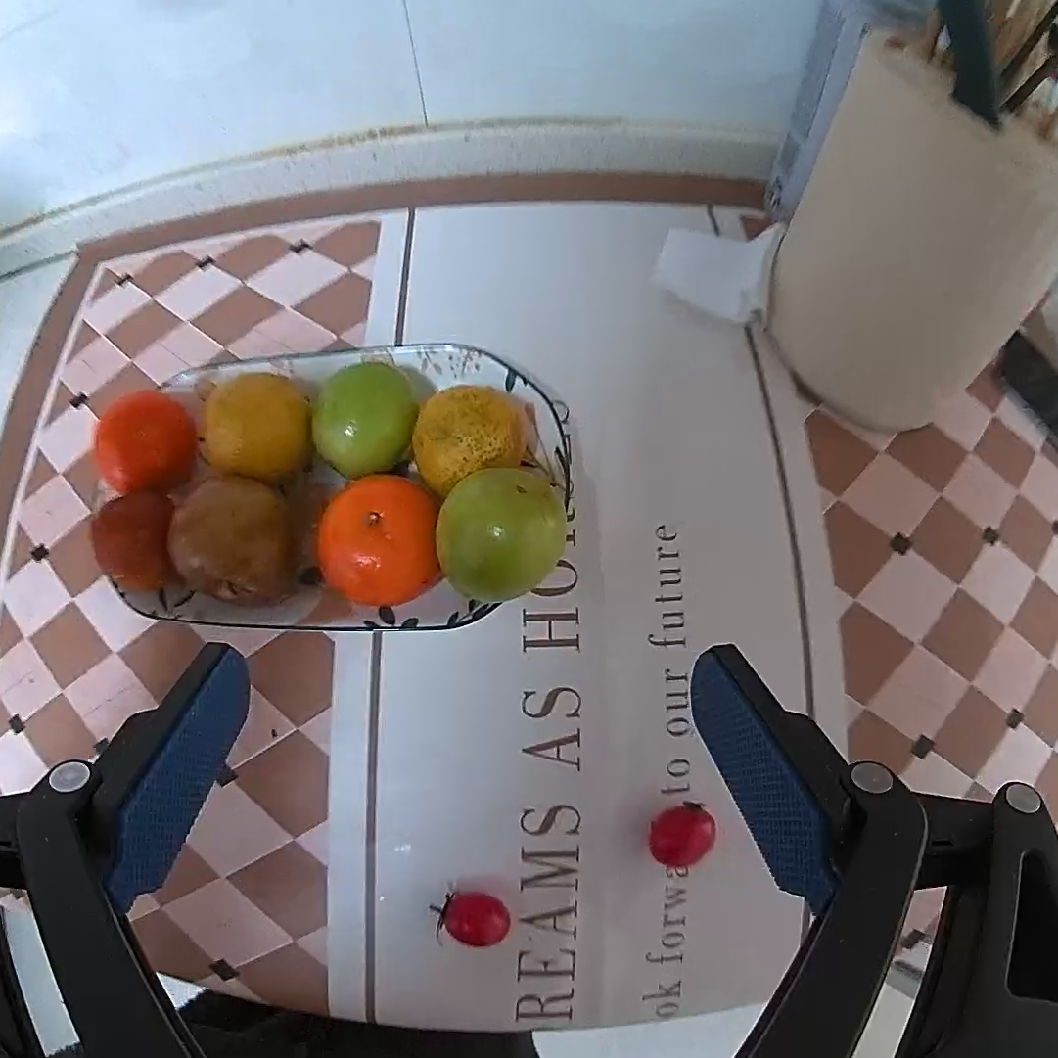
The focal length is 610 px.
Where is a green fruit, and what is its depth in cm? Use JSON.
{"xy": [501, 520], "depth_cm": 23.8}
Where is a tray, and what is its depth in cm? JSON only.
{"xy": [447, 365], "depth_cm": 33.2}
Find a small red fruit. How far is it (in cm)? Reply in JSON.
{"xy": [686, 829], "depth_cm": 22.6}
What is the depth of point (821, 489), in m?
0.305
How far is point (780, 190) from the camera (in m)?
0.360
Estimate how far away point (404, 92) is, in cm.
36.4
